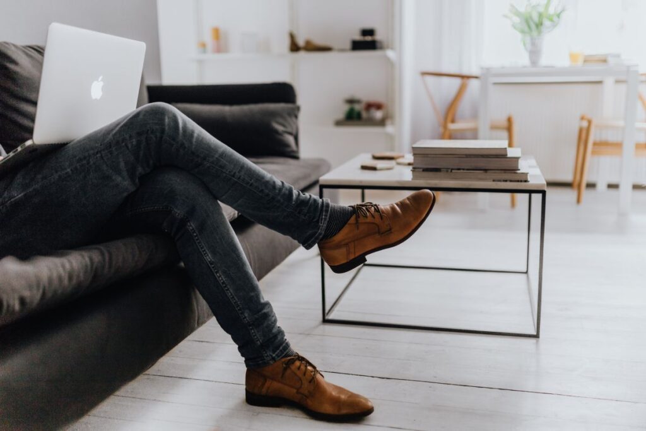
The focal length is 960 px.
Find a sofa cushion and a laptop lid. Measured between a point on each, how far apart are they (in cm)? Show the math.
Sofa cushion: pixel (250, 127), depth ≈ 326.1 cm
Laptop lid: pixel (84, 82), depth ≈ 208.4 cm
Offset in the image plane ≈ 27.0 cm
Depth offset = 326.1 - 208.4 = 117.7 cm
Total distance = √(offset in the image plane² + depth offset²) = √(27.0² + 117.7²) = 120.8 cm
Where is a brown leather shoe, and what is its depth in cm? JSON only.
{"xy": [303, 391], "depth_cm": 211.2}
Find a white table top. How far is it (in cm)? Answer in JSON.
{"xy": [405, 178], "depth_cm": 248.2}
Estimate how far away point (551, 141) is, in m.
4.657
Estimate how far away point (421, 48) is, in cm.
478.8
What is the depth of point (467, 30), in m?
4.657
